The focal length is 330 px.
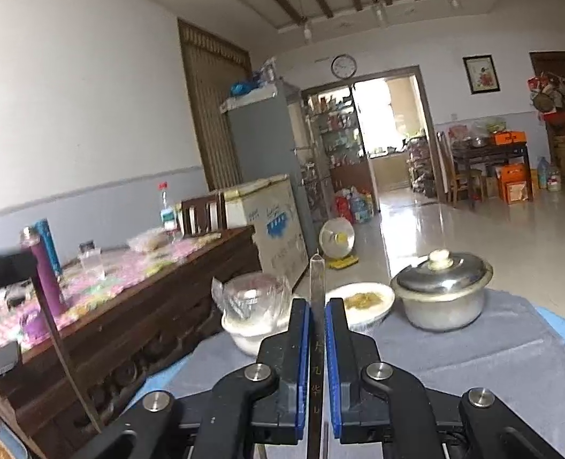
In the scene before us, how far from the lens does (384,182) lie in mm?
5049

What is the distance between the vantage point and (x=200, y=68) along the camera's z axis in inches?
112.26

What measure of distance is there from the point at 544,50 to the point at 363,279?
450.5 cm

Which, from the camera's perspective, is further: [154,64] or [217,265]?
[154,64]

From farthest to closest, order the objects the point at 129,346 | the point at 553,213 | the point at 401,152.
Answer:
1. the point at 401,152
2. the point at 553,213
3. the point at 129,346

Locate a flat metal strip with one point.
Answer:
[317, 358]

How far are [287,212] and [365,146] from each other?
2480mm

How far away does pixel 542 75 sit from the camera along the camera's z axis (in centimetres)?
331.0

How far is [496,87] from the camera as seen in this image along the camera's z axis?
3.66m

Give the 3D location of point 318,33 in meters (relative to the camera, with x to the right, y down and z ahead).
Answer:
(0.443, -2.721, 3.970)

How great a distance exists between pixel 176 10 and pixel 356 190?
3.30 metres

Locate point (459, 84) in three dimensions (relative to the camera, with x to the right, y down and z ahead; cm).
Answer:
(248.1, -207.6, 385.8)

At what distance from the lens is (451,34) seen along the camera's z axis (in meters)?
3.66

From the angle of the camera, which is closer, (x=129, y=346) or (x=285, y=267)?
(x=129, y=346)

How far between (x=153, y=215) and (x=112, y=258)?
0.98m

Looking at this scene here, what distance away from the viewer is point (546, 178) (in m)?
3.41

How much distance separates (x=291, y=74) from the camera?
461.5 centimetres

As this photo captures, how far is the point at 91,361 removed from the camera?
0.51 m
